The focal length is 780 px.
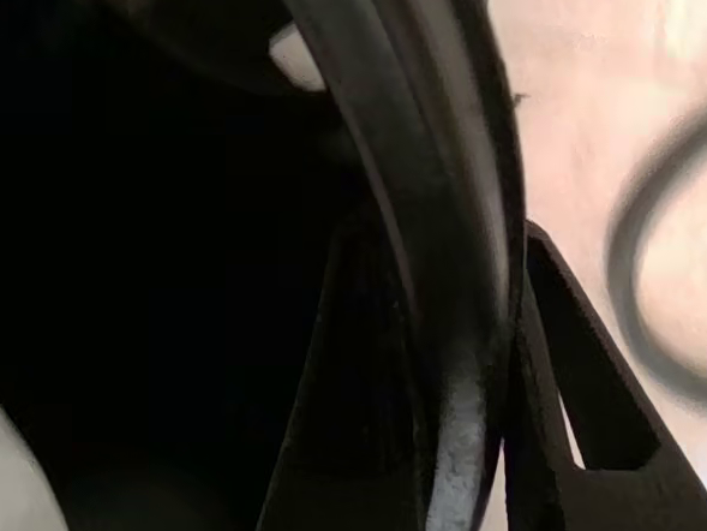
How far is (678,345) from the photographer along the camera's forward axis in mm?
479

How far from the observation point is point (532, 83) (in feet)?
1.240

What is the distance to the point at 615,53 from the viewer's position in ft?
1.187

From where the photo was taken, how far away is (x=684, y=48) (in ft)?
1.167

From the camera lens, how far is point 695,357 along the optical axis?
484 mm

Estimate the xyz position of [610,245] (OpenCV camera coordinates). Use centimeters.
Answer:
(14.6, -1.1, 43.2)

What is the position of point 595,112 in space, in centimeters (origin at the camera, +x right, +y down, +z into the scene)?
(12.2, -7.7, 38.3)

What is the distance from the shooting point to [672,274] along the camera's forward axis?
0.443m

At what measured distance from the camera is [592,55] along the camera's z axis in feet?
1.192

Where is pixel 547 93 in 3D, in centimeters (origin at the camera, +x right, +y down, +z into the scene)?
(9.7, -8.6, 37.9)

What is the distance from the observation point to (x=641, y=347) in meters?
0.475

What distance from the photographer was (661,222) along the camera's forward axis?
0.421 m
